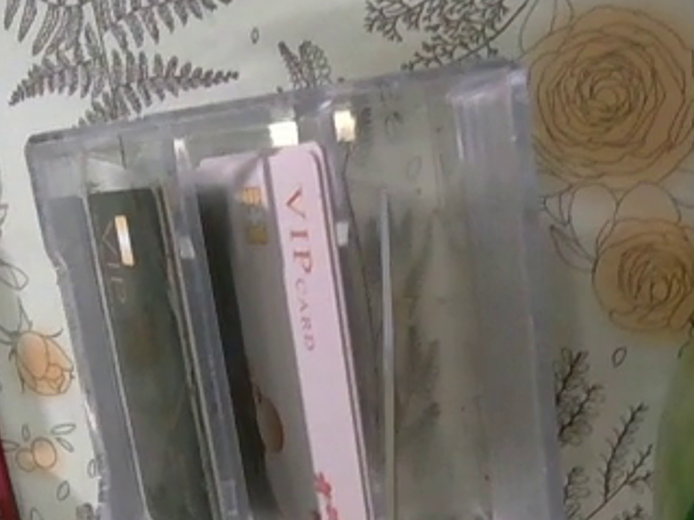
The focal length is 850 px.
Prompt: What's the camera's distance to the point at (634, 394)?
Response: The depth is 7.8 in.

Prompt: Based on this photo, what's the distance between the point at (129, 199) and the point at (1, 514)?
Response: Approximately 4.7 in.

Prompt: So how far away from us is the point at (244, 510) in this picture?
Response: Somewhere near 6.8 in.

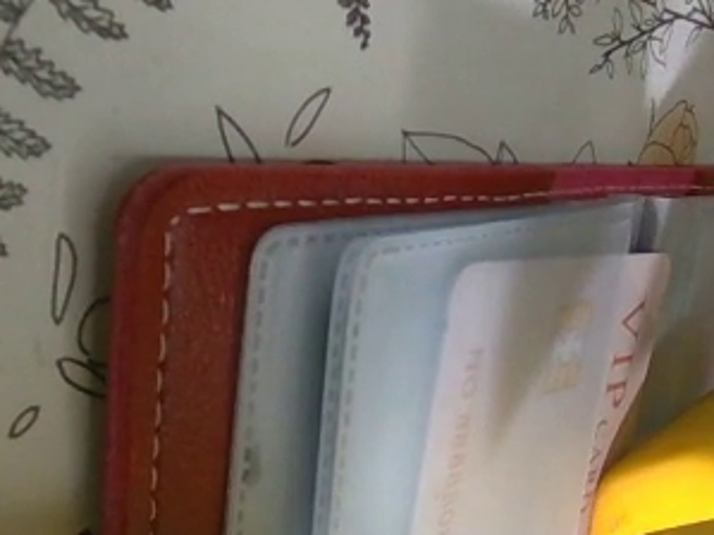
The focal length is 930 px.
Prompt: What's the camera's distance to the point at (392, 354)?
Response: The depth is 3.6 in.

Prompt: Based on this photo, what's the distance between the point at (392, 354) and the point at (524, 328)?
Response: Approximately 0.9 in.

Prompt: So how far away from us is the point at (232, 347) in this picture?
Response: Somewhere near 3.2 in.

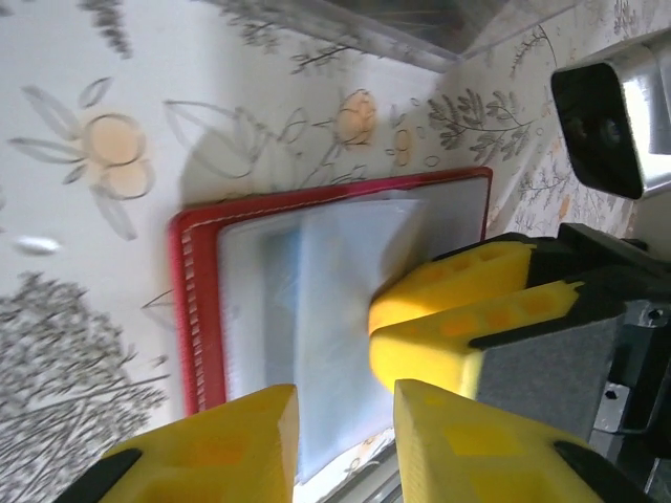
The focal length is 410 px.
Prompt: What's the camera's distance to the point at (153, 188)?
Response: The depth is 3.5 in.

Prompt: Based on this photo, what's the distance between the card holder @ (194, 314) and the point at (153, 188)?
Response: Approximately 1.3 in.

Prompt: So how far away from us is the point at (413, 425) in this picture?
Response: Somewhere near 2.8 in.

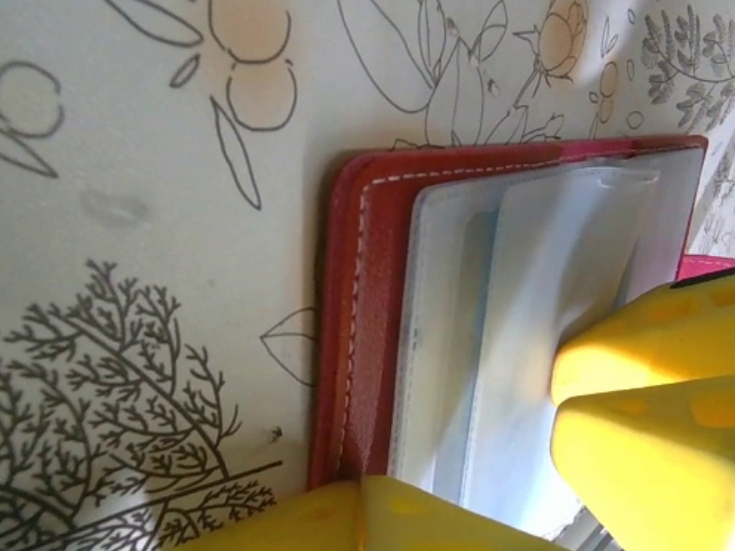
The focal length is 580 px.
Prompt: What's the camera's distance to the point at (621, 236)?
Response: The depth is 5.6 in.

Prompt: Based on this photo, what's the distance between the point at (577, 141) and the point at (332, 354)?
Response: Approximately 3.0 in.

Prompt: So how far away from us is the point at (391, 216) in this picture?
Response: Somewhere near 3.1 in.

